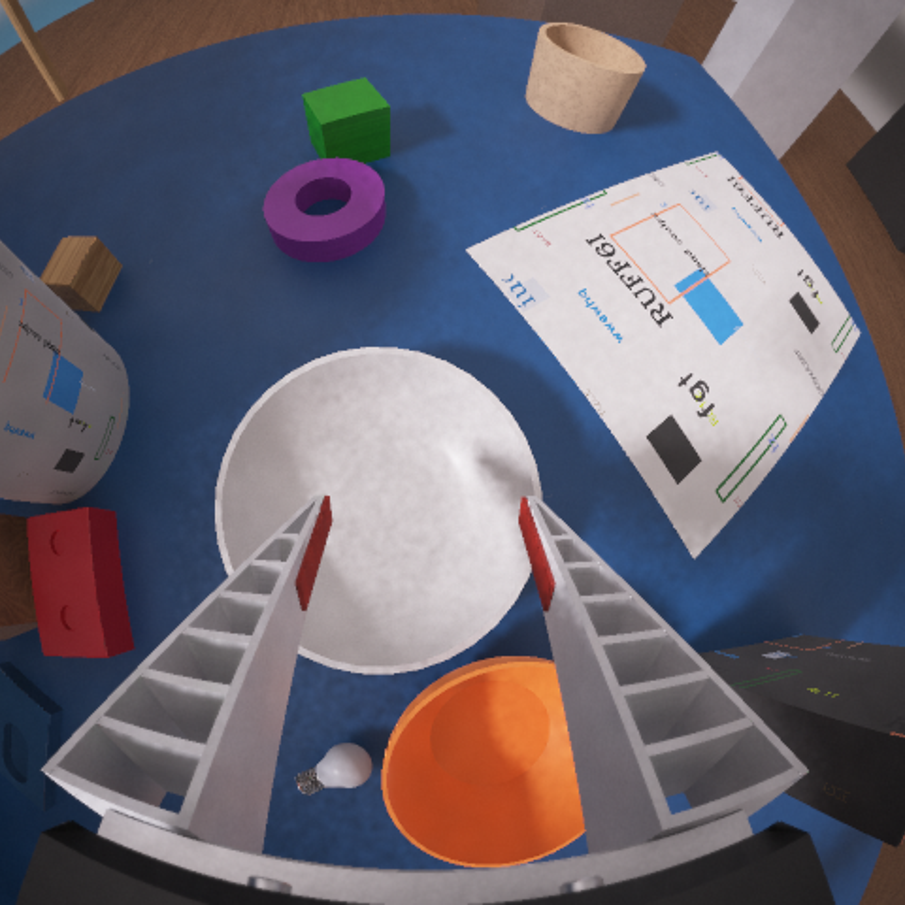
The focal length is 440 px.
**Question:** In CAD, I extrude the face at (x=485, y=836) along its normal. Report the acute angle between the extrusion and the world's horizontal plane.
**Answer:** About 18°

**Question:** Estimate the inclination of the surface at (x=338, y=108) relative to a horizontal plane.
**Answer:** About 1°

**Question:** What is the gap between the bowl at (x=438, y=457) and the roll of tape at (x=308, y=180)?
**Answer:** About 7.5 cm

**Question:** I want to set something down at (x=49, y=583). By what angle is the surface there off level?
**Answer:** About 0°

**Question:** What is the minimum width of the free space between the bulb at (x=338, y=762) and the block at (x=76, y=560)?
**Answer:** About 10.1 cm

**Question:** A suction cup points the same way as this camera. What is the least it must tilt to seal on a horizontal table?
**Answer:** About 13°

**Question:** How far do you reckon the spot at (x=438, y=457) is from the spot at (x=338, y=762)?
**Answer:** About 14.5 cm

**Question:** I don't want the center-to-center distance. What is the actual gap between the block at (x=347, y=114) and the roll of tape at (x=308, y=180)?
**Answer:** About 0.5 cm

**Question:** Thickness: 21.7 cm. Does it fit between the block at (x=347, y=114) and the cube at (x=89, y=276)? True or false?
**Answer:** False

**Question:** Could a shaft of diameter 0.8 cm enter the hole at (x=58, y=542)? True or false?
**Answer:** True

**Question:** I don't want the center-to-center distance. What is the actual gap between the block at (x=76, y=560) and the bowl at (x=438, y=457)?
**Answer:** About 7.5 cm

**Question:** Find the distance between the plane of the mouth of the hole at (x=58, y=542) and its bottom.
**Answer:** About 0.3 cm

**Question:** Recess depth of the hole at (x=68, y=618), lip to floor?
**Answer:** About 0.3 cm

